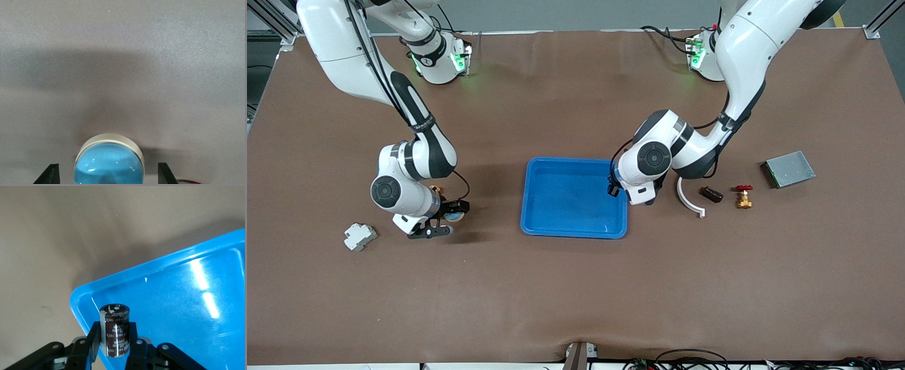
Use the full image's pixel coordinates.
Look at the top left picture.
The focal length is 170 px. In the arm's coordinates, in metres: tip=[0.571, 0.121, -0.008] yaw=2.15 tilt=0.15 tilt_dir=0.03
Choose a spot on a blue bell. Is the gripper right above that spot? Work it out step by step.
Blue bell: at (109, 171)
Where the gripper would land: (108, 166)
Error right in the picture ~ 0.006 m
Error up in the picture ~ 0.020 m (measured parallel to the ground, though from here the point appears below the landing spot)
Picture right, in the arm's axes = (cos(yaw), sin(yaw)) = (cos(2.15), sin(2.15)) = (-0.547, 0.837)
Picture up, in the arm's axes = (-sin(yaw), cos(yaw)) = (-0.837, -0.547)
Move = error right * picture right + error up * picture up = 0.006 * (-0.547, 0.837) + 0.020 * (-0.837, -0.547) = (-0.020, -0.006) m
New position = tip + move = (0.571, 0.121) + (-0.020, -0.006) = (0.551, 0.115) m
Distance to move = sqrt((-0.020)**2 + (-0.006)**2) = 0.021 m
Lined up (within 0.02 m)? 0.021 >= 0.02, so no
